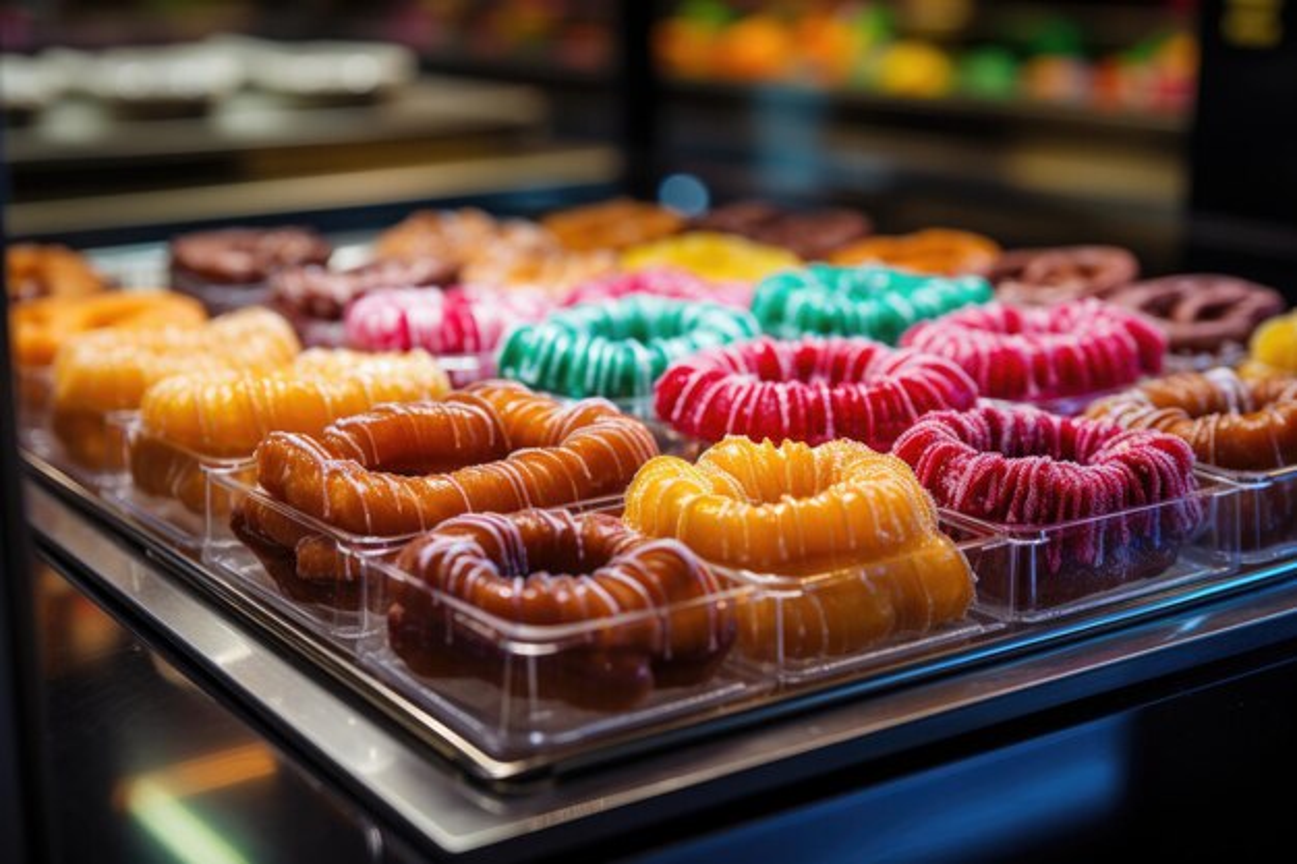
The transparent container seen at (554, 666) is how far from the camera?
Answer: 65.8 centimetres.
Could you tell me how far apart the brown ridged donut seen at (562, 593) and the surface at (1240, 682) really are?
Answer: 19.1 centimetres.
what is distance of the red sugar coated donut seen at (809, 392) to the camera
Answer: 81.3 centimetres.
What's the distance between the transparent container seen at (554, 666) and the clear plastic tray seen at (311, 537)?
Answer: 10.7 centimetres.
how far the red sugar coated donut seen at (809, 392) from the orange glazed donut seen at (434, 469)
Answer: 11.2 centimetres.
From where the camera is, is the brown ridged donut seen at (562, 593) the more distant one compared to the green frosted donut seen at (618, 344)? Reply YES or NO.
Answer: NO.
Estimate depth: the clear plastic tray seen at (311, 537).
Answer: 73.7 centimetres.
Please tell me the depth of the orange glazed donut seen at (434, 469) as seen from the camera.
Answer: 78.9 centimetres.
